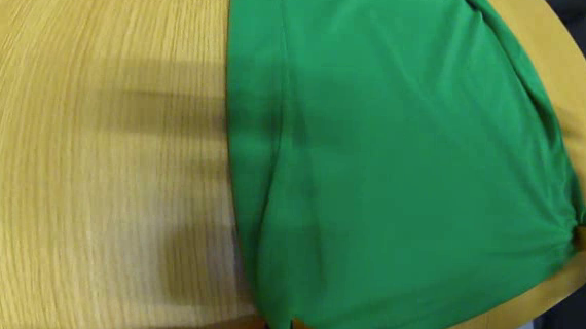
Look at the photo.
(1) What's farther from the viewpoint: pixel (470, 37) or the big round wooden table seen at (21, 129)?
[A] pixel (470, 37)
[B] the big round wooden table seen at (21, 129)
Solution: A
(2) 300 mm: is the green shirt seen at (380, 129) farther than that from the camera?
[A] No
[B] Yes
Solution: A
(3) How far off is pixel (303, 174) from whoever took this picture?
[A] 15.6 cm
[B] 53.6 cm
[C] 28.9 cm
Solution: A
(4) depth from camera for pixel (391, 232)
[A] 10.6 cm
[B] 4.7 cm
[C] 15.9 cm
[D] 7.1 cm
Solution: C
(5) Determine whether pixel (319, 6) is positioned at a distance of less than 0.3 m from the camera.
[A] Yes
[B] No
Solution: A
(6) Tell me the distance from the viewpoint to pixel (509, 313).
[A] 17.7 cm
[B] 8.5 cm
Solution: A
